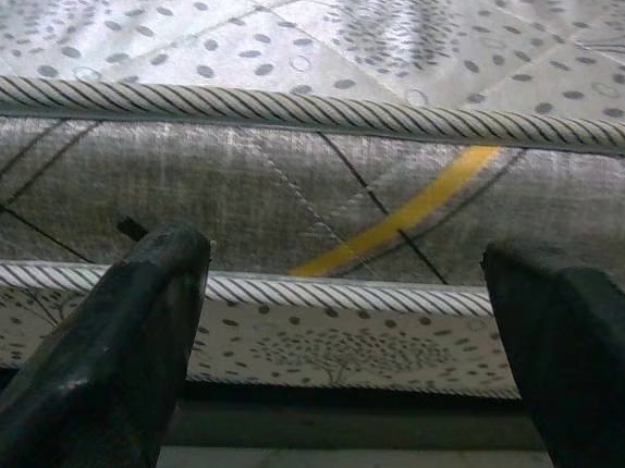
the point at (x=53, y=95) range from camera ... 14.2 centimetres
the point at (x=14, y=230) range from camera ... 15.8 centimetres
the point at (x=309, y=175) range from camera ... 14.6 centimetres
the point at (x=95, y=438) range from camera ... 5.6 centimetres
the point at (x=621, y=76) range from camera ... 18.8 centimetres
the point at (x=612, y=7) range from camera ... 23.0 centimetres
